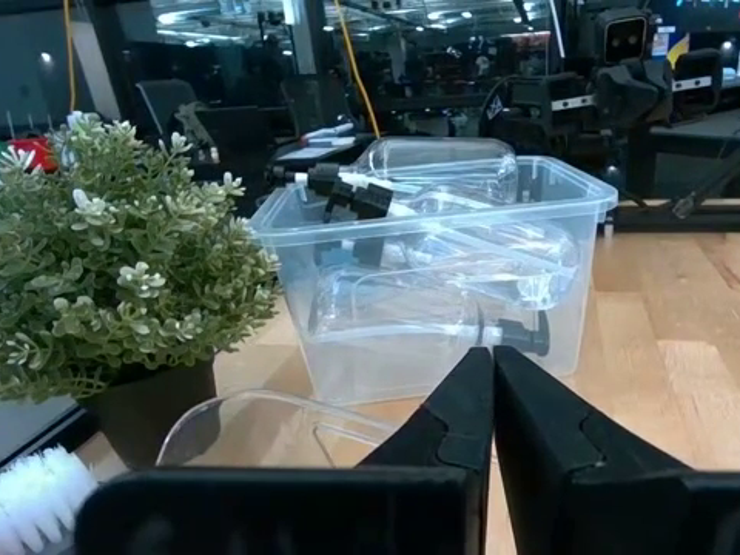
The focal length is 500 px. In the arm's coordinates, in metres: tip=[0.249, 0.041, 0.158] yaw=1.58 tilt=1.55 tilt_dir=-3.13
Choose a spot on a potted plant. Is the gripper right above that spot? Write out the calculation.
Potted plant: at (111, 272)
Spot straight below the gripper: below the image
Error right in the image ≈ -0.191 m
Error up in the image ≈ 0.151 m
Image right, in the arm's axes = (cos(yaw), sin(yaw)) = (cos(1.58), sin(1.58)) = (-0.009, 1.000)
Image up, in the arm's axes = (-sin(yaw), cos(yaw)) = (-1.000, -0.009)
Move = error right × image right + error up × image up = -0.191 × (-0.009, 1.000) + 0.151 × (-1.000, -0.009) = (-0.149, -0.192) m
New position = tip + move = (0.249, 0.041) + (-0.149, -0.192) = (0.100, -0.151) m
Length of the move = √((-0.149)² + (-0.192)²) = 0.243 m
Lined up (within 0.02 m)? 0.243 ≥ 0.02, so no
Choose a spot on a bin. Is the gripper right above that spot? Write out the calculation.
Bin: at (427, 282)
Spot straight below the gripper: below the image
Error right in the image ≈ -0.030 m
Error up in the image ≈ 0.245 m
Image right, in the arm's axes = (cos(yaw), sin(yaw)) = (cos(1.58), sin(1.58)) = (-0.009, 1.000)
Image up, in the arm's axes = (-sin(yaw), cos(yaw)) = (-1.000, -0.009)
Move = error right × image right + error up × image up = -0.030 × (-0.009, 1.000) + 0.245 × (-1.000, -0.009) = (-0.245, -0.032) m
New position = tip + move = (0.249, 0.041) + (-0.245, -0.032) = (0.004, 0.009) m
Length of the move = √((-0.245)² + (-0.032)²) = 0.247 m
Lined up (within 0.02 m)? 0.247 ≥ 0.02, so no
